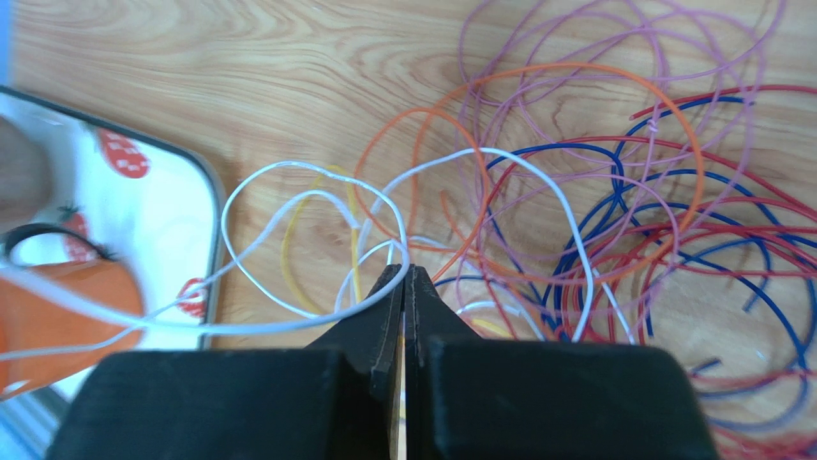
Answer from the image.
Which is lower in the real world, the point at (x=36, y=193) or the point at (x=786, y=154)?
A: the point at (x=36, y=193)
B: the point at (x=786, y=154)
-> B: the point at (x=786, y=154)
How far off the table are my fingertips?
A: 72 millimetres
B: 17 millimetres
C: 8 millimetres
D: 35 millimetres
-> A: 72 millimetres
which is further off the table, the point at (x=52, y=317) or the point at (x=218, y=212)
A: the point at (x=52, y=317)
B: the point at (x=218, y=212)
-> A: the point at (x=52, y=317)
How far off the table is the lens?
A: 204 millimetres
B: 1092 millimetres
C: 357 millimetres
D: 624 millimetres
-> A: 204 millimetres
